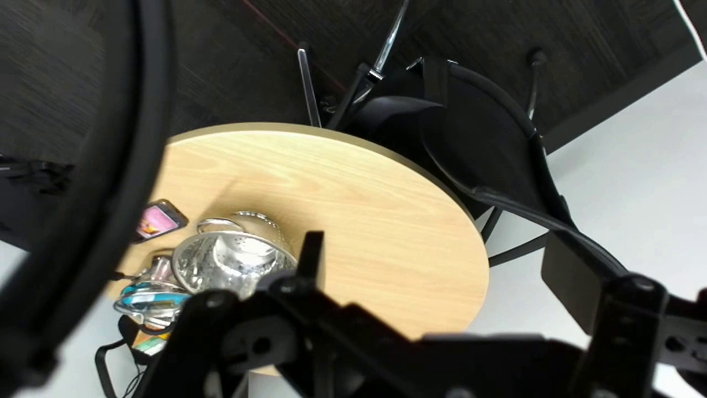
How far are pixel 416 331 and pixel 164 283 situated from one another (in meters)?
0.613

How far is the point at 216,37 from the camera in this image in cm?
131.2

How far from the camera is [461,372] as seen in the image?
78mm

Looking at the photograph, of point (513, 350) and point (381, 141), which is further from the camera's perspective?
point (381, 141)

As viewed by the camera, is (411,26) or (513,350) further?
(411,26)

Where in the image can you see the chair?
(486, 137)

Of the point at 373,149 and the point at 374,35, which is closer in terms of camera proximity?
the point at 373,149

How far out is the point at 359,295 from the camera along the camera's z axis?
94.8cm

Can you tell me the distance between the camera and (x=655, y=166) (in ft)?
3.774

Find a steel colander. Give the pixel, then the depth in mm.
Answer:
[231,260], 796 mm

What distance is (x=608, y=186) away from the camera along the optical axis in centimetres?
121.5

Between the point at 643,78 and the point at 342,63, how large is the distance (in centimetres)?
101.3

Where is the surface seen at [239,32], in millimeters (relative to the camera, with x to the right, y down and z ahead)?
(-375, -538, 1300)

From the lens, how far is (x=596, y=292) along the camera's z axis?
0.127m

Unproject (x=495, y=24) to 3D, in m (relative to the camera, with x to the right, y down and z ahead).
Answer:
(0.435, -0.552, 1.267)

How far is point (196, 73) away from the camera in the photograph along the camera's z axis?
4.577 ft

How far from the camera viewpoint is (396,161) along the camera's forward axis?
2.302 ft

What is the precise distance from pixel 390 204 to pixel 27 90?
1.492 meters

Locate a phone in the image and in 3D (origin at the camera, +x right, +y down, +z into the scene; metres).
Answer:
(157, 220), at (-0.386, 0.039, 0.788)

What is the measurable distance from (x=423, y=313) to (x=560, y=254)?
884 mm

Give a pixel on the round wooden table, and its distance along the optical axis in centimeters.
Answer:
[386, 220], 78.7 centimeters
